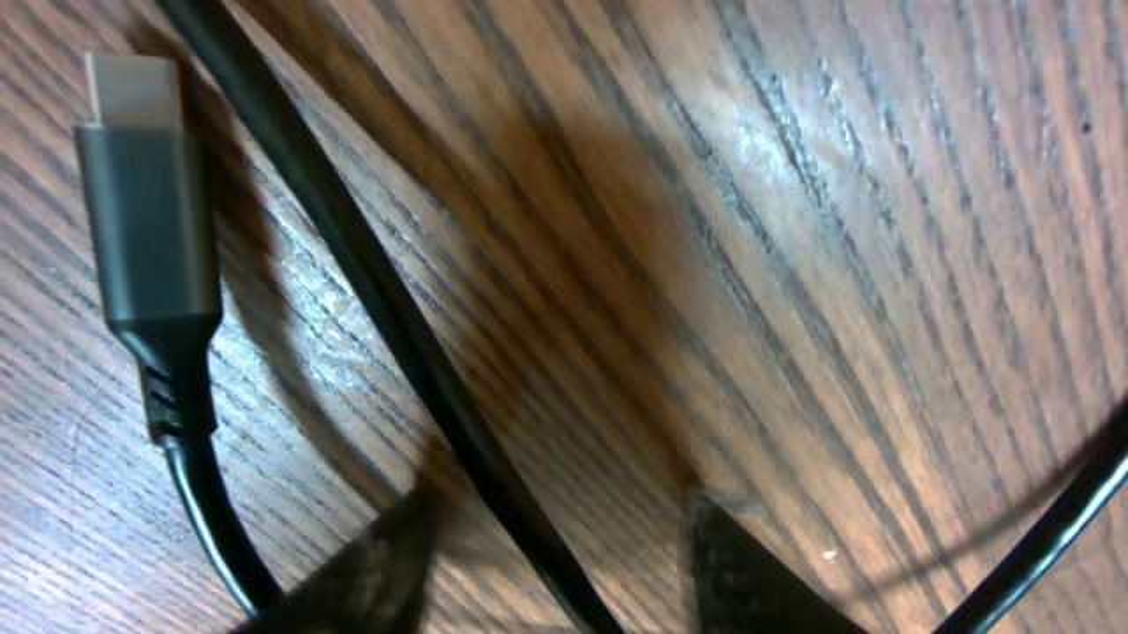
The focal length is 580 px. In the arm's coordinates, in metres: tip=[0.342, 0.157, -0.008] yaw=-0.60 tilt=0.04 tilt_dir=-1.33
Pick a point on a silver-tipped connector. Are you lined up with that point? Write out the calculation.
Silver-tipped connector: pixel (131, 80)
Going straight down, the gripper lands at: (559, 520)
Error right in the picture ≈ -0.046 m
Error up in the picture ≈ 0.068 m
Picture right, in the arm's axes = (cos(yaw), sin(yaw)) = (cos(-0.60), sin(-0.60)) = (0.825, -0.565)
Picture up, in the arm's axes = (-sin(yaw), cos(yaw)) = (0.565, 0.825)
Move = error right × picture right + error up × picture up = -0.046 × (0.825, -0.565) + 0.068 × (0.565, 0.825) = (0.000, 0.082) m
Goal = tip + move = (0.342, 0.157) + (0.000, 0.082) = (0.342, 0.239) m
Distance to move = √(0.000² + 0.082²) = 0.082 m
Lined up (within 0.02 m)? 0.082 ≥ 0.02, so no
